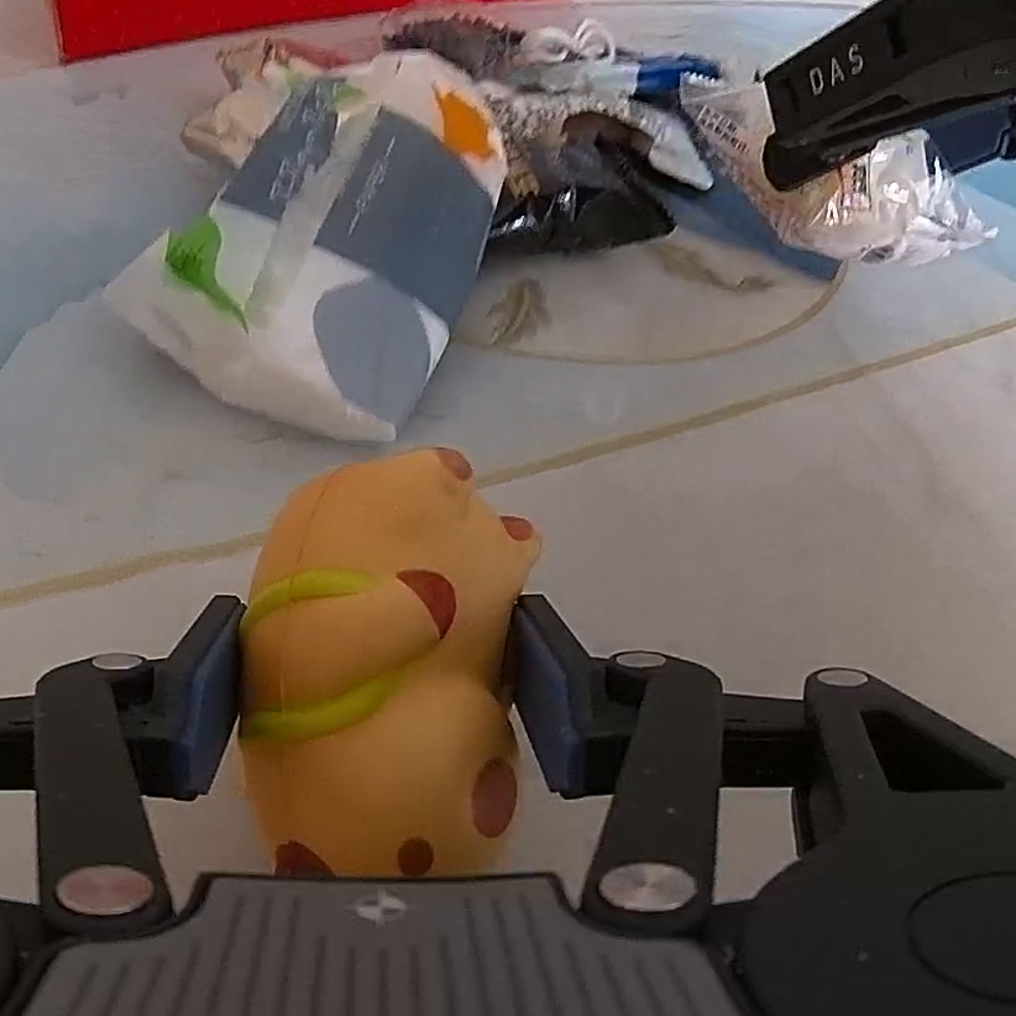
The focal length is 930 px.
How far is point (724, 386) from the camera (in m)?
0.26
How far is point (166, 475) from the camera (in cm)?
23.1
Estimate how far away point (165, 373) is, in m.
0.26
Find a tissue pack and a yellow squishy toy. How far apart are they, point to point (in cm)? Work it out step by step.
Tissue pack: at (313, 241), depth ≈ 22.2 cm
Yellow squishy toy: at (387, 661), depth ≈ 12.1 cm
Offset across the image ≈ 7.5 cm
Depth offset = 22.2 − 12.1 = 10.1 cm
Total distance = √(offset across the image² + depth offset²) = √(7.5² + 10.1²) = 12.6 cm
